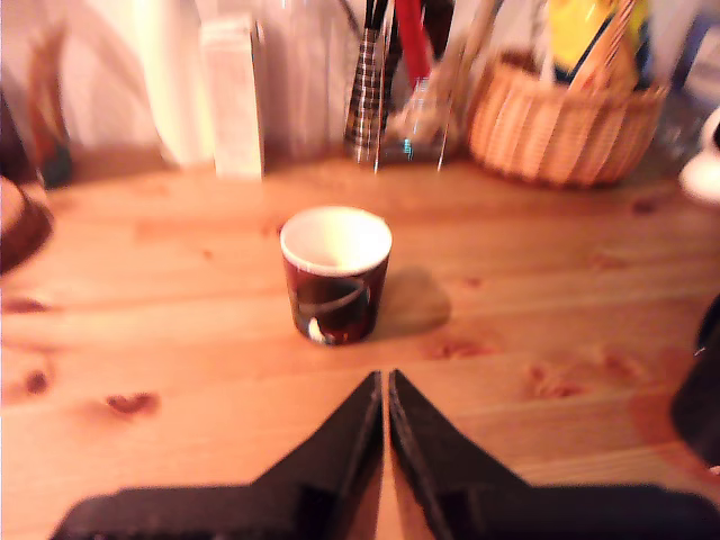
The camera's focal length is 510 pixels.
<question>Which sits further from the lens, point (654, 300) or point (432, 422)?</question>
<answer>point (654, 300)</answer>
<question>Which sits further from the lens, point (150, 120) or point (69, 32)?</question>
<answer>point (150, 120)</answer>
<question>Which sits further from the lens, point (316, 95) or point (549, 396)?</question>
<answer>point (316, 95)</answer>
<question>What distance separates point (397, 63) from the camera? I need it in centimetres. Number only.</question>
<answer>59.0</answer>
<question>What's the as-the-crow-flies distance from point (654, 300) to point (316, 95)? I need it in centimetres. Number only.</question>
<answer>43.8</answer>
